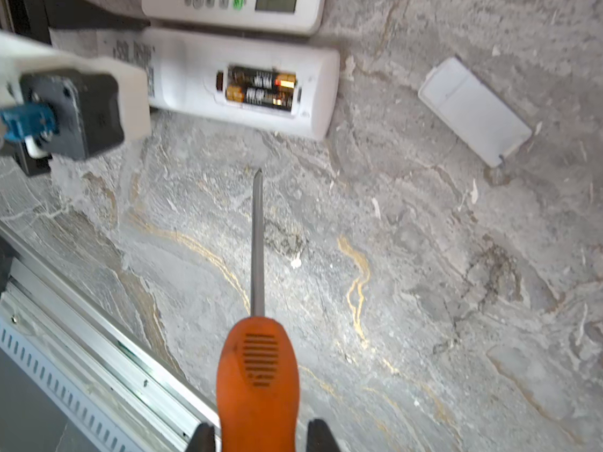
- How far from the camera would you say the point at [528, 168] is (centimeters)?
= 21.7
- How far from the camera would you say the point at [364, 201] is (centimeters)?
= 24.2
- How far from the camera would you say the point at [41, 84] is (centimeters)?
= 13.1
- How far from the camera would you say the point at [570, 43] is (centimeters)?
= 20.5
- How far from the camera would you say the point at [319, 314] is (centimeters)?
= 26.1
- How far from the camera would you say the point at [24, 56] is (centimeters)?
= 14.8
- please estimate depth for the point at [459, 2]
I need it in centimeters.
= 21.5
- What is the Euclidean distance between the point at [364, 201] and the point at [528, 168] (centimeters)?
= 8.9
